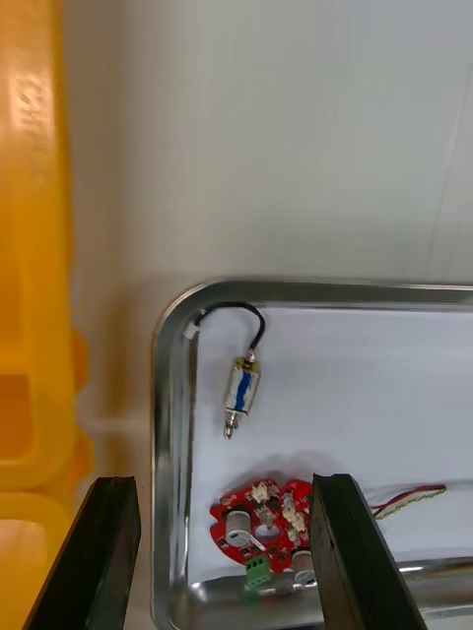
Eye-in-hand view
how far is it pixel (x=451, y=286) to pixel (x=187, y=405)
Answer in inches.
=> Roughly 6.7 in
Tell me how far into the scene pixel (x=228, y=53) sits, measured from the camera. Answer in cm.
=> Roughly 18.5 cm
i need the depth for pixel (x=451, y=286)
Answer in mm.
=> Roughly 222 mm
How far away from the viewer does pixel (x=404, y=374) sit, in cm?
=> Roughly 25.3 cm
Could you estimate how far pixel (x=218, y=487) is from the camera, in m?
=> Roughly 0.256 m
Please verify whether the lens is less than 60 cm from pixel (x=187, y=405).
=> Yes
